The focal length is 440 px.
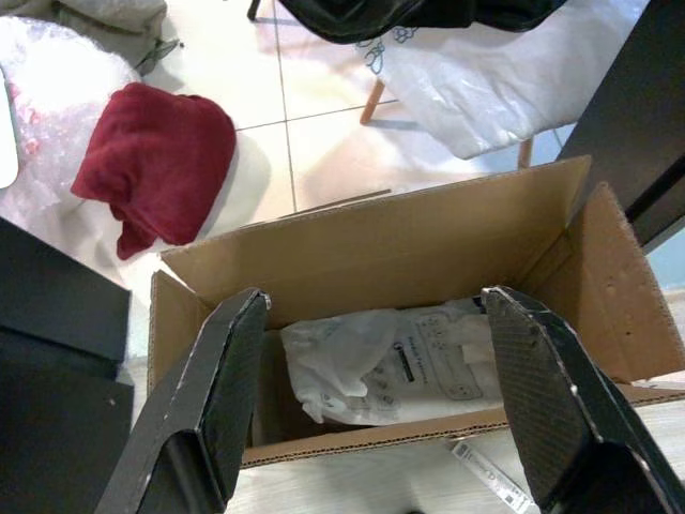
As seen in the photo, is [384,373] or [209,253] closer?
[209,253]

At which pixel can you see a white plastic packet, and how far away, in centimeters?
[397,359], 59.7 centimeters

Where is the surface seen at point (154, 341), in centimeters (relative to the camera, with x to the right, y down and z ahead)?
(-15.6, 7.0, 35.3)

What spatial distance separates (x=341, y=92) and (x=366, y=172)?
0.740 ft

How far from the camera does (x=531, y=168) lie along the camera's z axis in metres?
0.369

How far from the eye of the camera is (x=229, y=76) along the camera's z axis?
106.0 centimetres

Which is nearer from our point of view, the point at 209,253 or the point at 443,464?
the point at 209,253

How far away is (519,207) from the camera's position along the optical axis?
41.0cm

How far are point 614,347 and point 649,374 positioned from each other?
0.046m

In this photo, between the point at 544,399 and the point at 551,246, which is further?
the point at 551,246

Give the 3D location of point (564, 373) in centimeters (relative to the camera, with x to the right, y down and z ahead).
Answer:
(3.6, 2.0, 7.2)

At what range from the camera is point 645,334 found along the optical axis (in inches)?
13.83

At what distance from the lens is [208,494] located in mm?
72

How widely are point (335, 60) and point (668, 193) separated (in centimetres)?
80.4

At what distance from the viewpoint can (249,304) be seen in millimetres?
97

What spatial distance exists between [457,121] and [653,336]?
42.8 centimetres

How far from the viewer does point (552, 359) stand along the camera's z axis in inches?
2.99

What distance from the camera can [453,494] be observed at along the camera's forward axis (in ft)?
2.053
